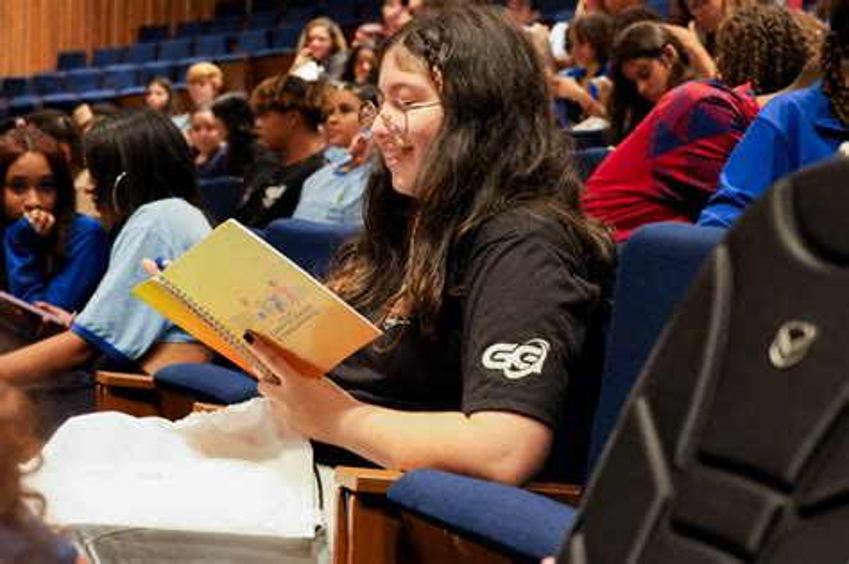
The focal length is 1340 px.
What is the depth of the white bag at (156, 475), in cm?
127.9
